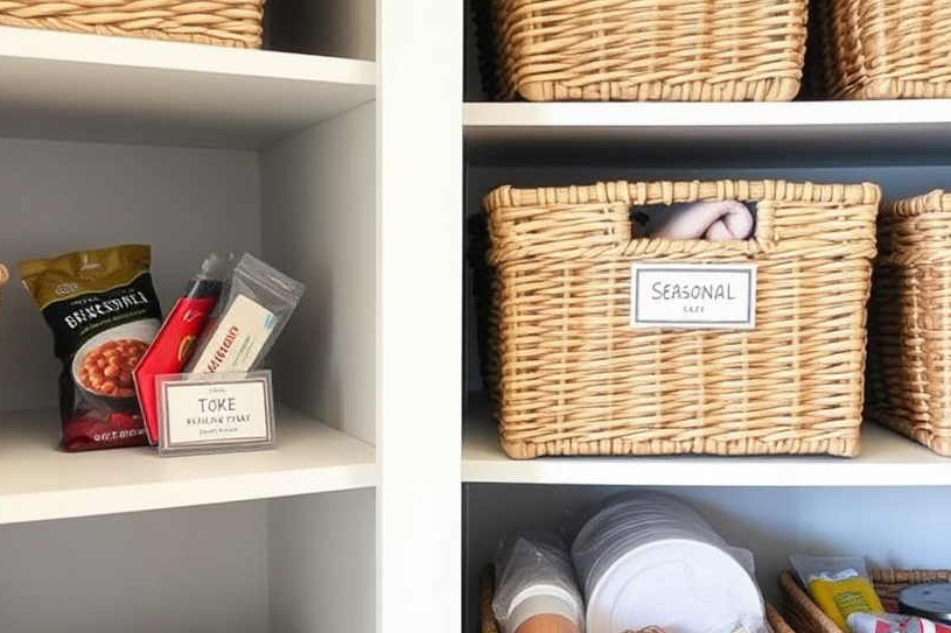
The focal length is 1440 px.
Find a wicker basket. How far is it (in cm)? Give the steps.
Position in the image: (690, 366)
Opposite edges: (484, 328), (862, 321)
Size in the image = √((862 - 484)² + (328 - 321)²) = 378 px
Real size ≈ 29.3 cm
Distance from the camera = focal length · real size / size in the image = 1440 · 29.3 / 378 = 111.6 cm
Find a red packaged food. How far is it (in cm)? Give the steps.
Position in the image: (97, 338)
Opposite edges: (92, 250), (104, 445)
Size in the image = √((104 - 92)² + (445 - 250)²) = 195 px
Real size ≈ 15.6 cm
Distance from the camera = focal length · real size / size in the image = 1440 · 15.6 / 195 = 115.2 cm
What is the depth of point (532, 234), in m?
1.10
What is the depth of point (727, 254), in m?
1.10
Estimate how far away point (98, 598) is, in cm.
137.7
